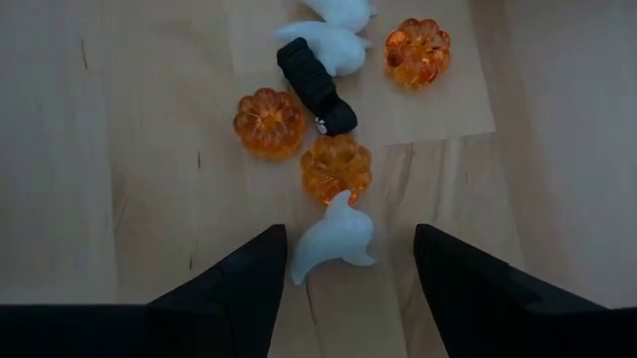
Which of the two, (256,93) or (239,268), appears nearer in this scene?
(239,268)

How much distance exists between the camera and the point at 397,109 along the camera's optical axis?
0.12 metres

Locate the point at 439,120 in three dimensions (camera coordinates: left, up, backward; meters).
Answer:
(-0.043, 0.022, -0.116)

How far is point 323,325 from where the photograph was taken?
0.349 feet

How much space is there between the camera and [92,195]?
0.357 ft

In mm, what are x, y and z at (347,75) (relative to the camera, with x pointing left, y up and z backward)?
(-10, 38, -116)

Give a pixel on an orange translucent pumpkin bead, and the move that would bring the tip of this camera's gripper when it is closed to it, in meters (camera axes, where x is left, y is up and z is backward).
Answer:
(336,166), offset (0.005, 0.023, 0.005)

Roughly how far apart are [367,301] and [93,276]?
3.59 inches

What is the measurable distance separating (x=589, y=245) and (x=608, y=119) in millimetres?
47

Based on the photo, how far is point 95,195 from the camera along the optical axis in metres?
0.11

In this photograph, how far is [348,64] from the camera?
109 mm

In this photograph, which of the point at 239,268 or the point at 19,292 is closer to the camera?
the point at 239,268

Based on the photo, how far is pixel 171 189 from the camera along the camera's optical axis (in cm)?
11.0

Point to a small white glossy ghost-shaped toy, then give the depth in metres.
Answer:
[333, 239], 0.103 metres

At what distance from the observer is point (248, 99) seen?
10.6 centimetres

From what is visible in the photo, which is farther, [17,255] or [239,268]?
[17,255]

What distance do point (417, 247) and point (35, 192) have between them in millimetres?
128

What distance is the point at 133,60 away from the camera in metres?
0.12

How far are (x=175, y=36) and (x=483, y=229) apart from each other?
12.9cm
